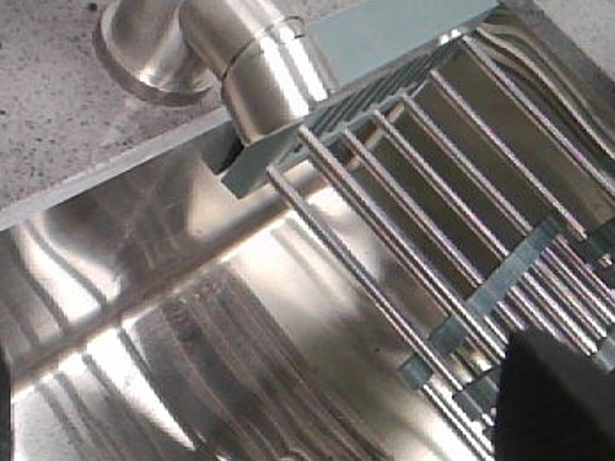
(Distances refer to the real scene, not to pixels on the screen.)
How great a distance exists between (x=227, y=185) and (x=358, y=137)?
4.44 inches

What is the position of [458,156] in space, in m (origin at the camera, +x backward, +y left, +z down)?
(-0.549, -0.094, -0.046)

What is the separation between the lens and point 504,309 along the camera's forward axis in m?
0.497

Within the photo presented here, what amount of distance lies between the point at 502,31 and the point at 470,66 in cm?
4.0

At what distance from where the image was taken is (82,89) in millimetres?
329

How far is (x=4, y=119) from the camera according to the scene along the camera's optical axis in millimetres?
304

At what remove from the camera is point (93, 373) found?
1.551ft

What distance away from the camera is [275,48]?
30.4 centimetres

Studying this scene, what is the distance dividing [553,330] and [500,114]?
0.137 m

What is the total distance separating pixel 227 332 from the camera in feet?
1.707

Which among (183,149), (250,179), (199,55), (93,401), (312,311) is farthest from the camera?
(312,311)

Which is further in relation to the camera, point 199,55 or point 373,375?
point 373,375

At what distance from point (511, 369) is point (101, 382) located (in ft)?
1.273

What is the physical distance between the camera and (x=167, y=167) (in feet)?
1.188

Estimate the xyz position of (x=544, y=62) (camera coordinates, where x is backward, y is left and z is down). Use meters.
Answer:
(-0.566, -0.153, -0.108)

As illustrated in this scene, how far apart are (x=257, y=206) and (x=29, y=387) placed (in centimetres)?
15.7

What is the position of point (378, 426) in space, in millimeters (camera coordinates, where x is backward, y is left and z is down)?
(-532, -42, 117)

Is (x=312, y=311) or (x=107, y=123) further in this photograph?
(x=312, y=311)

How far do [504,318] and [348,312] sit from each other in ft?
0.326

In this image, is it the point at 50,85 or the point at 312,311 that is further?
the point at 312,311

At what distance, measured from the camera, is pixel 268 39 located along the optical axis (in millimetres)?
304

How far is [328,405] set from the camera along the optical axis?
52.9 cm

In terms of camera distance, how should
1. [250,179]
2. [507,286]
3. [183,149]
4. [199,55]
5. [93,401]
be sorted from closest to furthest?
[199,55]
[183,149]
[250,179]
[93,401]
[507,286]
